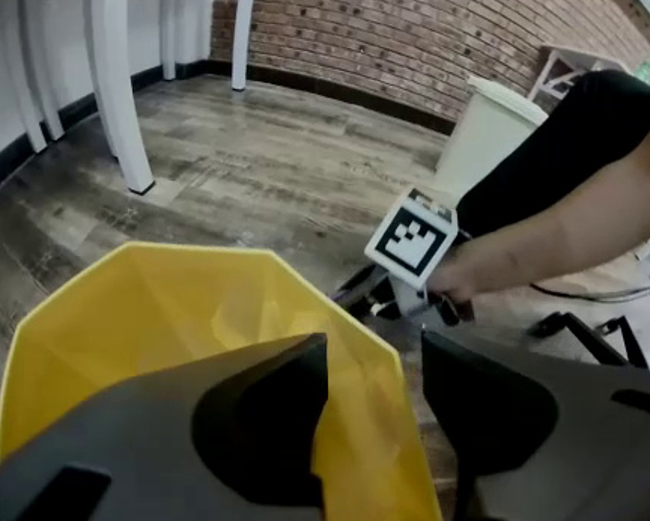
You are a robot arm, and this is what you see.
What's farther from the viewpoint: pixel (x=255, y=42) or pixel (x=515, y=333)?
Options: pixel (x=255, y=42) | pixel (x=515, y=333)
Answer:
pixel (x=255, y=42)
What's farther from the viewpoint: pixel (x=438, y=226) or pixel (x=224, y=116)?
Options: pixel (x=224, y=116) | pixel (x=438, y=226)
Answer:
pixel (x=224, y=116)
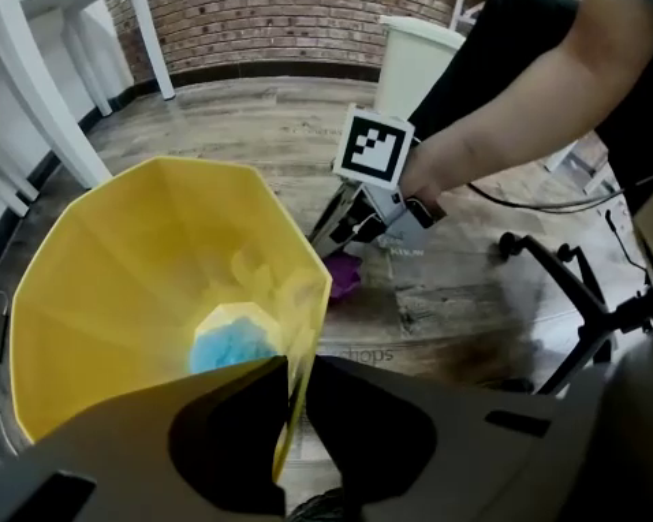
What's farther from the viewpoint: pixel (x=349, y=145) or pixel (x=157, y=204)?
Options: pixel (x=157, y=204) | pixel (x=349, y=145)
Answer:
pixel (x=349, y=145)
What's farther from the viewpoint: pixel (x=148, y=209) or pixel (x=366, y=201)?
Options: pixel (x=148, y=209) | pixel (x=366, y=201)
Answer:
pixel (x=366, y=201)
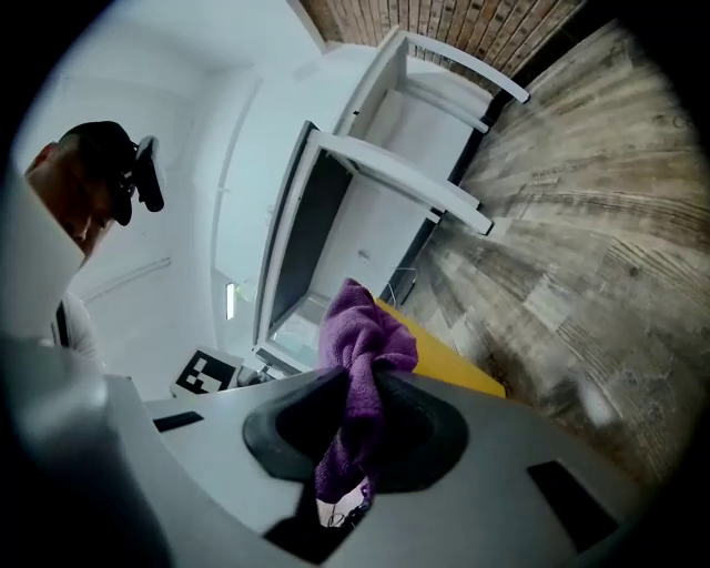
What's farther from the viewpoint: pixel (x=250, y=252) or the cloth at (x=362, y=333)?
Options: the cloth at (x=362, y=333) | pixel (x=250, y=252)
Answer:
pixel (x=250, y=252)
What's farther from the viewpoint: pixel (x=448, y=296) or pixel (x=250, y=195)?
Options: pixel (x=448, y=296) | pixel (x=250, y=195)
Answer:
pixel (x=250, y=195)
